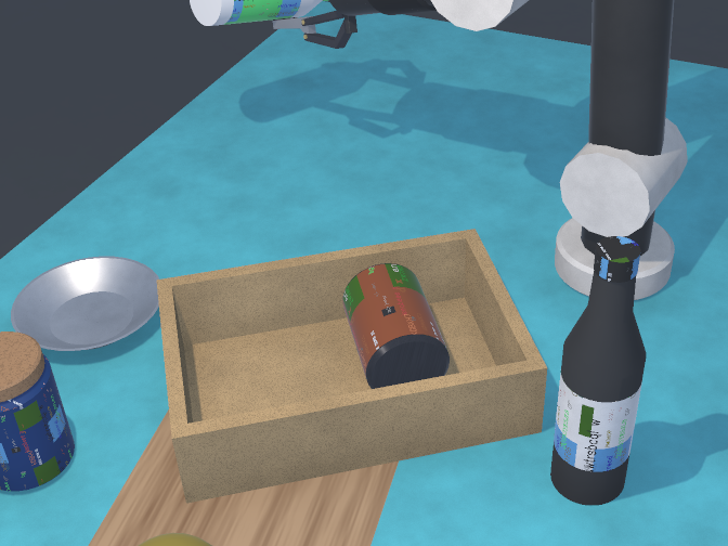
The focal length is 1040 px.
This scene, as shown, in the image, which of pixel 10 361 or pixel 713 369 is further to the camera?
pixel 713 369

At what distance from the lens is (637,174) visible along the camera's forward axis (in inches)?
36.29

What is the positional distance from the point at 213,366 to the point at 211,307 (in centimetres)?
5.5

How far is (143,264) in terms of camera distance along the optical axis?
3.454 feet

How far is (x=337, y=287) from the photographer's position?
38.70 inches

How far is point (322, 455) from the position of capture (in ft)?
2.761

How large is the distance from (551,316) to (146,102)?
2087 mm

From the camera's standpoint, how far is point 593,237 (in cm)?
101.0

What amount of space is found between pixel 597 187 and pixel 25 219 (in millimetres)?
1797

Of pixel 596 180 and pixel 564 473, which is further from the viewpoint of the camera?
pixel 596 180

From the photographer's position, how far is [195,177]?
4.014ft

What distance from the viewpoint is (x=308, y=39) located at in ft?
3.557

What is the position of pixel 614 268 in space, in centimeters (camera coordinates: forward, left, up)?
(69.3, -16.8, 0.3)

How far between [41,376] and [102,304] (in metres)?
0.222

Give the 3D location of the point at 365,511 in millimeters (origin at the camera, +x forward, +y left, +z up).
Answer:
(825, -1, -189)

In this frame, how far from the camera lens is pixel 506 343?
899 mm

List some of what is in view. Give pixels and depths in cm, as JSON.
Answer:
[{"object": "jar", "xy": [10, 411], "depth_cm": 80.1}, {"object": "plate", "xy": [86, 303], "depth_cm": 104.1}, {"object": "can", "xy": [393, 326], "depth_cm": 88.4}]

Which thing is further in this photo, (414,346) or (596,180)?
(596,180)
